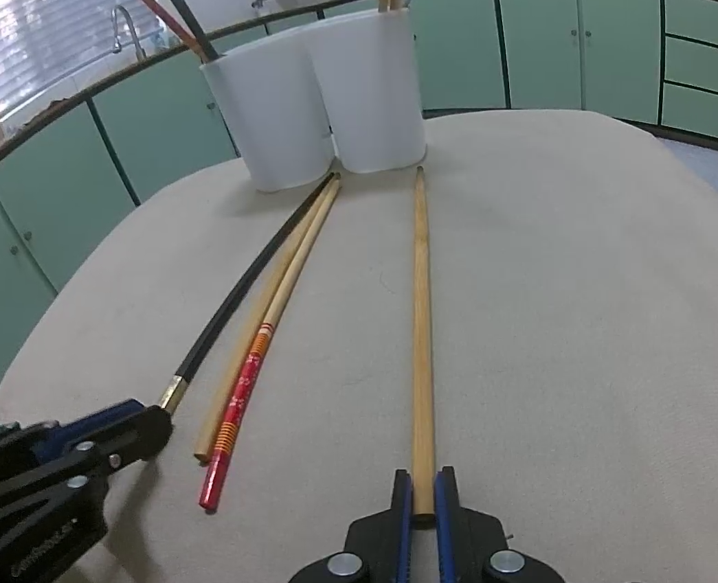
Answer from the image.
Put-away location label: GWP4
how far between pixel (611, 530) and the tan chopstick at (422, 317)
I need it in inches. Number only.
4.1
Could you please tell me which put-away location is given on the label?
GWP4
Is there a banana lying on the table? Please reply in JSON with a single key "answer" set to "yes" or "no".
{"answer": "no"}
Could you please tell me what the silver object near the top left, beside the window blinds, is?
A faucet
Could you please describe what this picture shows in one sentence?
A robot gripper is lined up with a wooden stick on a pale, rounded table, with more sticks, another gripper and two white cups nearby, and green cabinets in the background.
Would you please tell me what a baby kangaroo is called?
A joey
